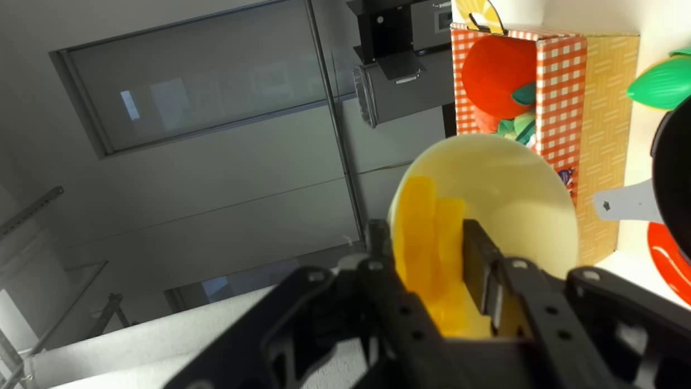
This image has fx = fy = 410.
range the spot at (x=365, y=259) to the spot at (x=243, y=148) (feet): 9.7
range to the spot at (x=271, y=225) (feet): 10.7
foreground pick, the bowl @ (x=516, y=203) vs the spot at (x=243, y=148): bowl @ (x=516, y=203)
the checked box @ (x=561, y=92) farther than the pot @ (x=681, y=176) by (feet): 0.3
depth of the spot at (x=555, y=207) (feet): 0.6
